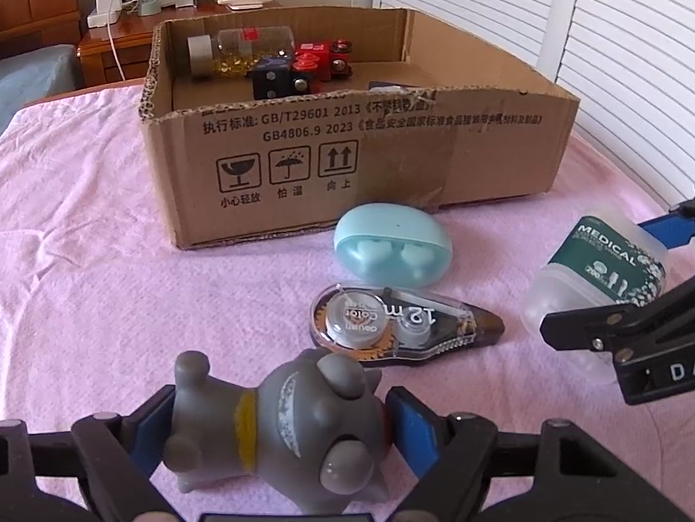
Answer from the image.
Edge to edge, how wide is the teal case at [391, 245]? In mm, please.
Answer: 57 mm.
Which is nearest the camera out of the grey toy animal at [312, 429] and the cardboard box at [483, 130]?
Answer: The grey toy animal.
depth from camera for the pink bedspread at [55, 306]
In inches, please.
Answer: 7.8 in.
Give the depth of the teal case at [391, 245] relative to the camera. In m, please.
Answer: 0.199 m.
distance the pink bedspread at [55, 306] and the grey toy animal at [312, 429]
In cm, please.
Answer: 15.0 cm.
